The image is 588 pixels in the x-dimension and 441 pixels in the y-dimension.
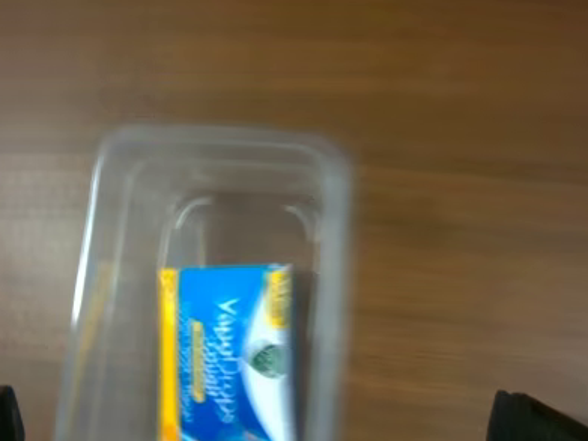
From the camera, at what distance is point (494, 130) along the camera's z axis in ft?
1.12

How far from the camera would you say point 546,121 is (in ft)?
1.12

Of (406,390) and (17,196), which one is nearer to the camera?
(406,390)

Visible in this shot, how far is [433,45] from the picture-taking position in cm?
35.6

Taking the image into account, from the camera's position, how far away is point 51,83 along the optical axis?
37.3cm

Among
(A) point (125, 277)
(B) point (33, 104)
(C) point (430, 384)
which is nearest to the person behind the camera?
(C) point (430, 384)

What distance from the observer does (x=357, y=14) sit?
36.4 centimetres

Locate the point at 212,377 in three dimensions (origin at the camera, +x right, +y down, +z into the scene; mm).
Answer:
(-49, 94, 290)

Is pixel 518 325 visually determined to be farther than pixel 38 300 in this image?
No

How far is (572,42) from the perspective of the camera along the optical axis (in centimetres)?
34.9

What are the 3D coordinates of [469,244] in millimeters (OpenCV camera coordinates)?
(116, 16, 330)

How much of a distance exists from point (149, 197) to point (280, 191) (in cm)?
9.6

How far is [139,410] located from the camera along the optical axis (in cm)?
32.6

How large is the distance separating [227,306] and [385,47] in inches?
8.49

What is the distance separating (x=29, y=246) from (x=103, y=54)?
0.16 metres

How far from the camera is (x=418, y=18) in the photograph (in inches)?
14.19

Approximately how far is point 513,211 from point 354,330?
13.2 cm

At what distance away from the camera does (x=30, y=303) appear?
34.4cm

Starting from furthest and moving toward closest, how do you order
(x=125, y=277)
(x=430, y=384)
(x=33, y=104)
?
(x=33, y=104) → (x=125, y=277) → (x=430, y=384)

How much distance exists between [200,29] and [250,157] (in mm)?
110

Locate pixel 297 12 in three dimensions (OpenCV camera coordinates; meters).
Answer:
(0.002, -0.155, 0.368)

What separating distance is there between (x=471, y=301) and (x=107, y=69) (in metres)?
0.31

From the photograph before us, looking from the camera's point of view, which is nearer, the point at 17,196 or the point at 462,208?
the point at 462,208
